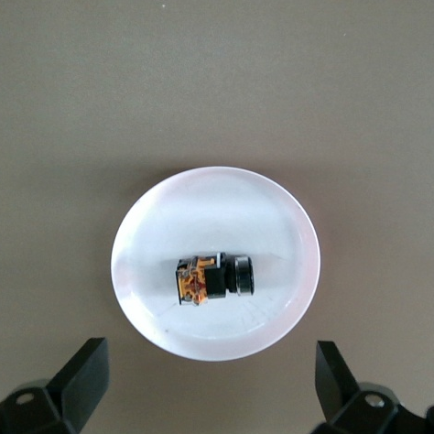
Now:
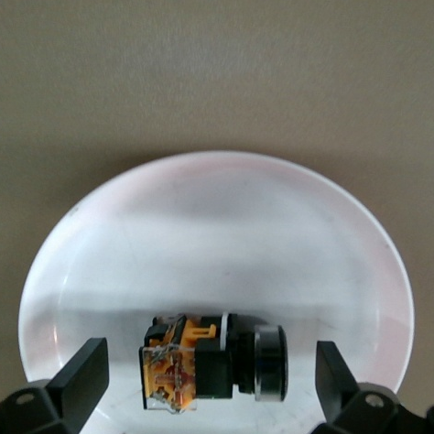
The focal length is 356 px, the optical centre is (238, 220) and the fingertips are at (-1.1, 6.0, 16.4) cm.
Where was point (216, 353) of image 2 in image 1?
[215, 269]
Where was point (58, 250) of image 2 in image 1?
[126, 227]
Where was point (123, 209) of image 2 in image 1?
[159, 201]
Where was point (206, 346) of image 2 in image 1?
[210, 267]
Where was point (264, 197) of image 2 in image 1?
[236, 189]
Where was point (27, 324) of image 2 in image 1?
[114, 265]
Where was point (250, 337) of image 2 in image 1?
[232, 263]
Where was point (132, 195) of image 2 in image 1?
[163, 193]
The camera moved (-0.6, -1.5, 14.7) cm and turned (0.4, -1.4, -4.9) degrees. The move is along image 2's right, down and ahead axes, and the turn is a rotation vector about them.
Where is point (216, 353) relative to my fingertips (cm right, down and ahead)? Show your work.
Same point in image 1: (215, 269)
Lens distortion: small
Corrected for the turn = (215, 269) rotated by (-0.4, 1.4, 4.9) degrees = (219, 270)
Shift in y = 270 - 353 = -83 px
Pixels from centre = 270 - 220 = 50 px
Depth = (focal length · move down - pixels from centre · move ahead) / shift = (356 · (-1.5) - 50 · 14.7) / (-83) = (-534 - 735) / (-83) = -1269 / (-83) = 15.3 cm
Right of the camera = (x - centre x) · depth / focal length = (216 - 238) · 15.3 / 356 = -0.9 cm
Down from the camera = (y - centre y) · depth / focal length = (353 - 220) · 15.3 / 356 = 5.7 cm
From the fingertips = (right, down, depth) - fingertips = (-0.9, 5.7, 15.3) - (-1.1, 6.0, 16.4) = (0.2, -0.3, -1.1) cm
Between the fingers? yes
